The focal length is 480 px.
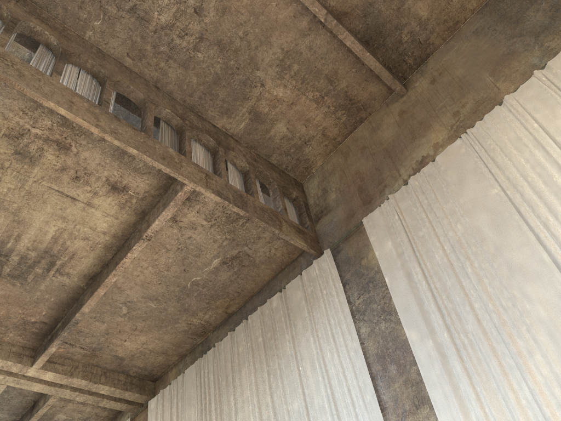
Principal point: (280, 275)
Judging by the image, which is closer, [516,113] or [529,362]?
[529,362]

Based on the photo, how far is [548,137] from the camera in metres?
7.67

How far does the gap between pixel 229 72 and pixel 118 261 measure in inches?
186

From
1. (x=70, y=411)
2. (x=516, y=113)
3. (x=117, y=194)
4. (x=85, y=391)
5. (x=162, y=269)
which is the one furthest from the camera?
(x=70, y=411)

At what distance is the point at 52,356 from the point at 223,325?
4.76m

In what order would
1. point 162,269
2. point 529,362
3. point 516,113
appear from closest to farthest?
point 529,362 → point 516,113 → point 162,269

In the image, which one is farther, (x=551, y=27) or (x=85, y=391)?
(x=85, y=391)

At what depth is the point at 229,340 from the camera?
12274mm

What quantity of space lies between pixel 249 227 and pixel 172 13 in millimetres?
4509

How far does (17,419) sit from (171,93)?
455 inches

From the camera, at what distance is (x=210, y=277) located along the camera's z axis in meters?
11.8

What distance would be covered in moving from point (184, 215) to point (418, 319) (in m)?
5.28

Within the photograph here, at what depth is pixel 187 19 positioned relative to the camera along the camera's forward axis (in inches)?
374

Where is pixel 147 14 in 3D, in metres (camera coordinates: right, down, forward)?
(-2.59, -5.06, 9.34)

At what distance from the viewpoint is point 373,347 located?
8.92 m

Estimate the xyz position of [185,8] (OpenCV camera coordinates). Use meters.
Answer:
(-1.85, -5.19, 9.36)

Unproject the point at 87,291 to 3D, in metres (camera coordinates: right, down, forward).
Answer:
(-4.52, 0.38, 11.30)

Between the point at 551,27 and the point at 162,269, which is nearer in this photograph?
the point at 551,27

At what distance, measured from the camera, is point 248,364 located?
1135 cm

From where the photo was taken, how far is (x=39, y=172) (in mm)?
9045

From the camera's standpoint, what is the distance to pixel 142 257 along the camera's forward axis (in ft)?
36.2

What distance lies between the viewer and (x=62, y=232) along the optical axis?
1016 cm

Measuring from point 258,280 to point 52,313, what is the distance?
5.20 metres
